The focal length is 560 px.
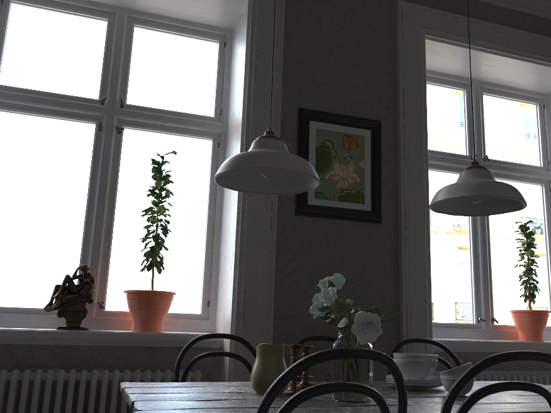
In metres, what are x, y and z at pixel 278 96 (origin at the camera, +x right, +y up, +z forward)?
(0.02, 0.61, 3.07)

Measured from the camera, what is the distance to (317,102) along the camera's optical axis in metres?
3.18

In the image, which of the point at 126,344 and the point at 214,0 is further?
the point at 214,0

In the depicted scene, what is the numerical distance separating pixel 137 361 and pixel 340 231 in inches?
49.5

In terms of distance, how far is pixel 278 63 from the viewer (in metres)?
3.11

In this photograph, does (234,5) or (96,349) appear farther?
(234,5)

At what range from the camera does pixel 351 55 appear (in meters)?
3.31

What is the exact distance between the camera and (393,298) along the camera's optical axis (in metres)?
3.09

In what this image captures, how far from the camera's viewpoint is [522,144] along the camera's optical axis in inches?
343

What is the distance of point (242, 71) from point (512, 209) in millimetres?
1624

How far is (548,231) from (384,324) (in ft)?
5.82

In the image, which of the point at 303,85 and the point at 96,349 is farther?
the point at 303,85

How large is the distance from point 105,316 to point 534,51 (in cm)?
323

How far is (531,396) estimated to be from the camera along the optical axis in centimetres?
206

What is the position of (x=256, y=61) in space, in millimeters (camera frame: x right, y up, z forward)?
(-102, 799, 3070)

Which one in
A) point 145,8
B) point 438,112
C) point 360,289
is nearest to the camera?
point 360,289

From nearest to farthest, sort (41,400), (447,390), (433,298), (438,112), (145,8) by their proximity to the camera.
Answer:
(447,390)
(41,400)
(145,8)
(433,298)
(438,112)

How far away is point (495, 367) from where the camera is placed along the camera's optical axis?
346 cm

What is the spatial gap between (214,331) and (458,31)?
243 cm

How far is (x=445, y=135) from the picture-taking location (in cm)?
828

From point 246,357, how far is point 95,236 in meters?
1.04

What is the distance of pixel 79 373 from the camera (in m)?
2.68

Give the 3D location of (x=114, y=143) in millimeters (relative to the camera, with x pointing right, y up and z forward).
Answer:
(-911, 356, 3173)
